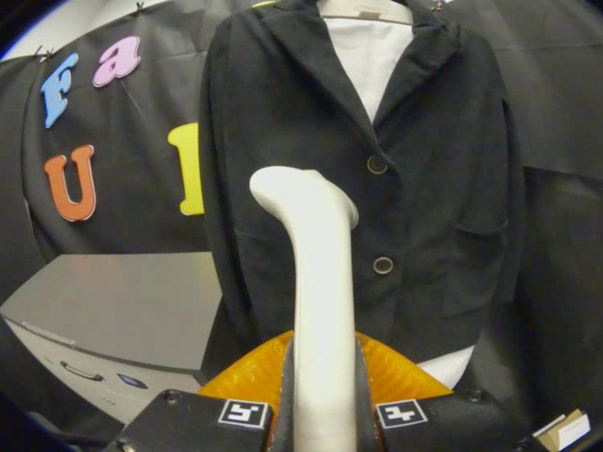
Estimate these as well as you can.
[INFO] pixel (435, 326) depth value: 11.3 inches
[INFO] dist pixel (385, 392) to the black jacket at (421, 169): 10.0 inches
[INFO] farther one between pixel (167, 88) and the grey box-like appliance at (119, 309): pixel (167, 88)
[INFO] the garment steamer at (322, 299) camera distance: 4.8 inches
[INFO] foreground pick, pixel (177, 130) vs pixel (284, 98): pixel (284, 98)
